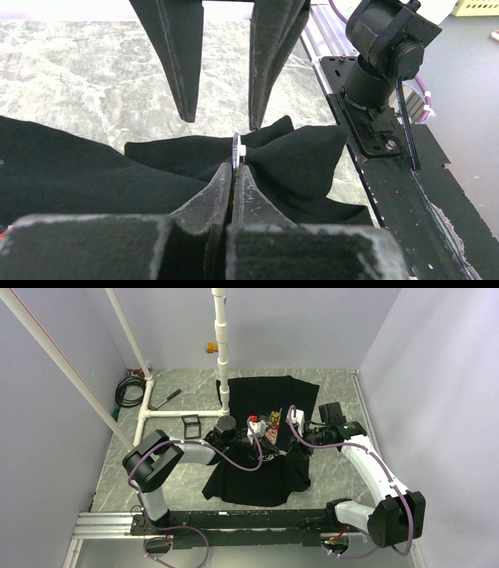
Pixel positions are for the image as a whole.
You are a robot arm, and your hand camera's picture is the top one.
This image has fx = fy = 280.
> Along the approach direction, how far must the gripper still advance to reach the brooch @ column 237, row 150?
0.010 meters
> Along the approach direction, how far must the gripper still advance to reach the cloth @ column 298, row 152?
0.088 meters
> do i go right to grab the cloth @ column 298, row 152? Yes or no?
yes
